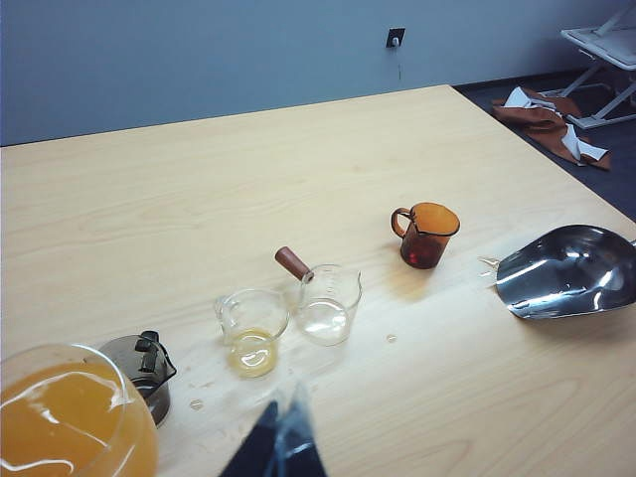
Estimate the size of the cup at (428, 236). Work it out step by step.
Physical size ≈ 7.8 cm
Edge pixels: (420, 203), (435, 265)
Apparent size = √((435 - 420)² + (265 - 203)²) = 64 px
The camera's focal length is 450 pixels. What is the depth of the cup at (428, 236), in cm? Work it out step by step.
Distance = focal length · physical size / apparent size = 450 · 7.8 / 64 = 54.8 cm
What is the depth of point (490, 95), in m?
2.758
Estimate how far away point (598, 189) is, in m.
2.194
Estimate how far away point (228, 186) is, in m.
0.609
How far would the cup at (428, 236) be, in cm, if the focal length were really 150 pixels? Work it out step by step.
Distance = focal length · physical size / apparent size = 150 · 7.8 / 64 = 18.3 cm
